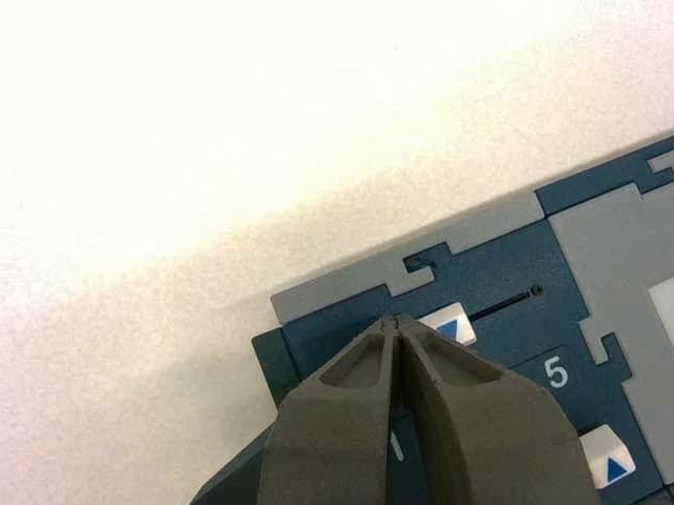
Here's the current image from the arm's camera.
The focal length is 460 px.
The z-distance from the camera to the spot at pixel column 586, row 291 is 153 mm.
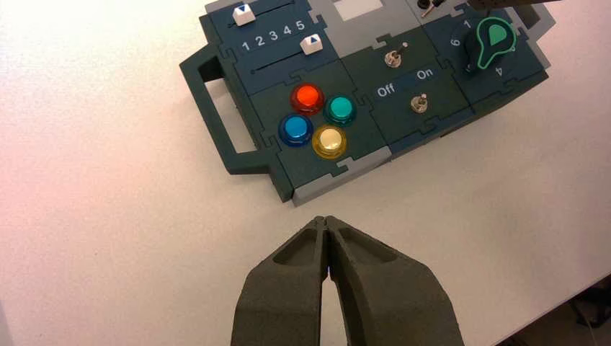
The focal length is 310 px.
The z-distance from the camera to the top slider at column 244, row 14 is 298 mm.
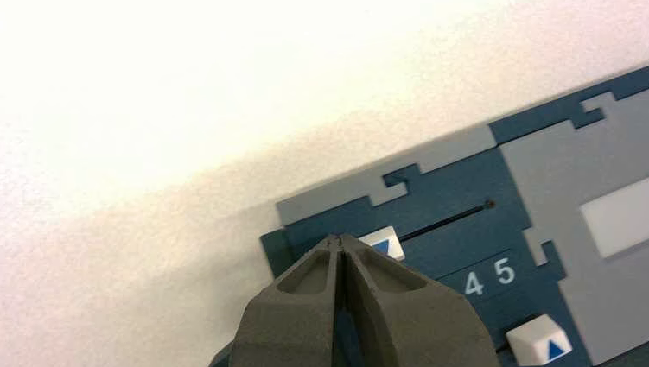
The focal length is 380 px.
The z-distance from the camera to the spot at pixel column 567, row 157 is 167 mm.
